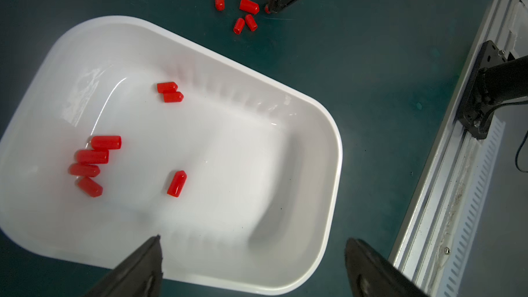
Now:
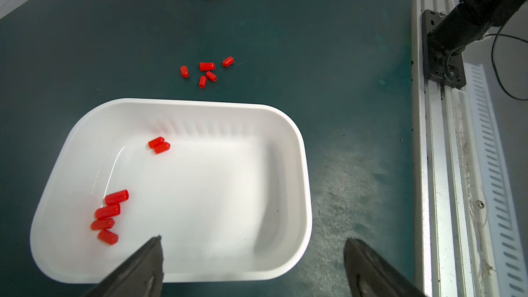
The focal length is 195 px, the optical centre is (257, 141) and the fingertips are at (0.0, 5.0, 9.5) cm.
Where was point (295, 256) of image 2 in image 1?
[301, 279]
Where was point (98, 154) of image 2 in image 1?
[91, 78]
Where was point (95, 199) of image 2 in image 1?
[79, 135]
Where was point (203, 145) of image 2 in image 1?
[222, 110]
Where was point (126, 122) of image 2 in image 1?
[135, 50]
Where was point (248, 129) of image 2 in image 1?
[278, 113]
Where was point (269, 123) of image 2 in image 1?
[306, 117]
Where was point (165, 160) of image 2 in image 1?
[173, 112]
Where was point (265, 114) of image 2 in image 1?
[309, 108]
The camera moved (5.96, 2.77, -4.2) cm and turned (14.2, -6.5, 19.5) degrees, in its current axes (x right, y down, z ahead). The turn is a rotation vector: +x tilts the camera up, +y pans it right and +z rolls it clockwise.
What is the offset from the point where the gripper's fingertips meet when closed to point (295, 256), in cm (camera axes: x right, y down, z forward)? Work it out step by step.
In image 1: (301, 279)
Lens distortion: small
With the camera's turn undone = (301, 279) rotated by (-14.2, 6.5, -19.5) degrees = (406, 342)
Disparity in x = 406 − 295 = 111 px
Pixels from centre = 406 − 257 = 149 px
Depth = (focal length × move right − pixels from centre × move ahead) / disparity = (195 × 5.96 − 149 × (-4.2)) / 111 = (1162.2 − (-625.8)) / 111 = 1788 / 111 = 16.1 cm
Right of the camera ≈ 3.2 cm
Down from the camera ≈ 9.0 cm
Offset = (right, down, depth) − fingertips = (3.2, 9.0, 16.1) − (0.0, 5.0, 9.5) = (3.2, 4.0, 6.6) cm
Would closing now pinch that exact spot? no
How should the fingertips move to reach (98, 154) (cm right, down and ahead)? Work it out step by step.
In image 1: (91, 78)
Lens distortion: small, but non-square pixels can throw off triangulation
Depth by eye ≈ 22.7 cm
Right of the camera = (x − centre x) × depth / focal length = (98 − 257) × 22.7 / 195 = -18.5 cm
Down from the camera = (y − centre y) × depth / focal length = (154 − 141) × 22.7 / 195 = 1.5 cm
Offset = (right, down, depth) − fingertips = (-18.5, 1.5, 22.7) − (0.0, 5.0, 9.5) = (-18.5, -3.5, 13.2) cm
Would closing now pinch that exact spot? no
